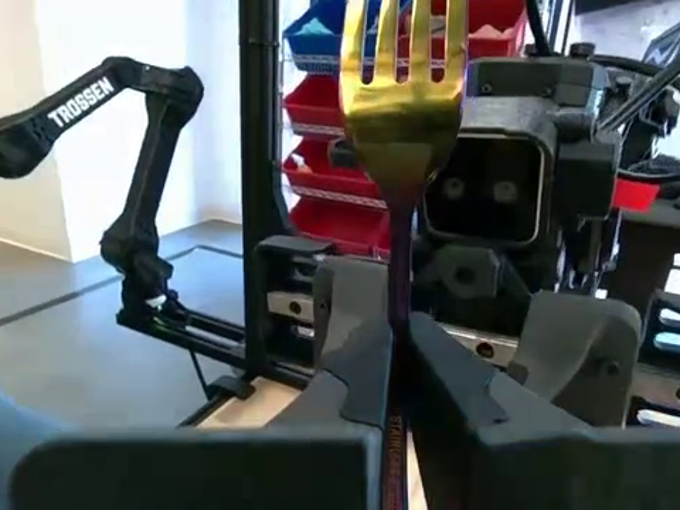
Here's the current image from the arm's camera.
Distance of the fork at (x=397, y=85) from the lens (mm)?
The fork at (x=397, y=85) sits about 87 millimeters away.
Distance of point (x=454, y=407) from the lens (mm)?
Point (x=454, y=407) sits about 64 millimeters away.
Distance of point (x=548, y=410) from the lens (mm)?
Point (x=548, y=410) sits about 61 millimeters away.
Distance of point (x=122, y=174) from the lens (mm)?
Point (x=122, y=174) sits about 2841 millimeters away.
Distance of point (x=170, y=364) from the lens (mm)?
Point (x=170, y=364) sits about 1857 millimeters away.
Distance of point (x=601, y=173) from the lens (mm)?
Point (x=601, y=173) sits about 151 millimeters away.
